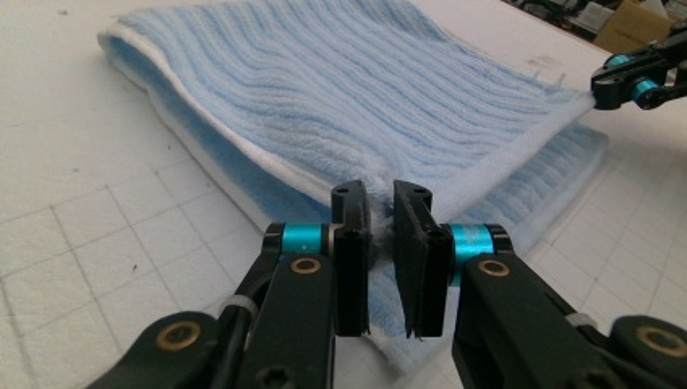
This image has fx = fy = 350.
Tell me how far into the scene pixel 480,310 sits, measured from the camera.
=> Looks like 6.3cm.
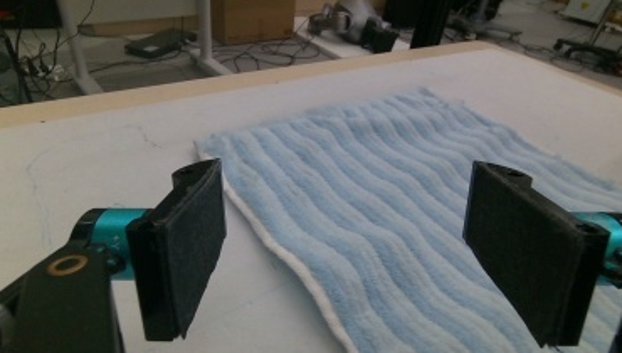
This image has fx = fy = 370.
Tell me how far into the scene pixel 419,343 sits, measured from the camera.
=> Looks like 16.3cm.
